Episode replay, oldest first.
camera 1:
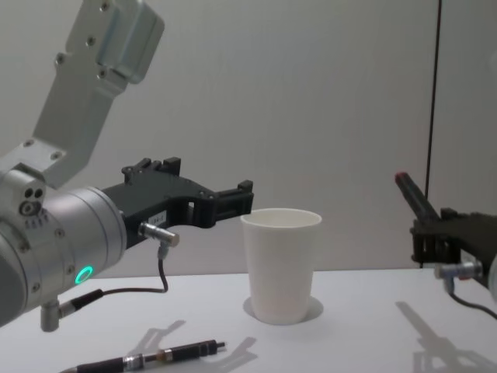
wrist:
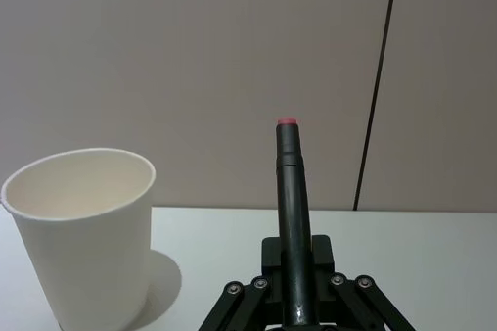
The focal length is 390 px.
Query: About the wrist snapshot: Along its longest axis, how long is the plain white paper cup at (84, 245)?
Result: Probably 0.134 meters.
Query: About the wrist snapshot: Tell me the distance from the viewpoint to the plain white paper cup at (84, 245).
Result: 0.227 meters.
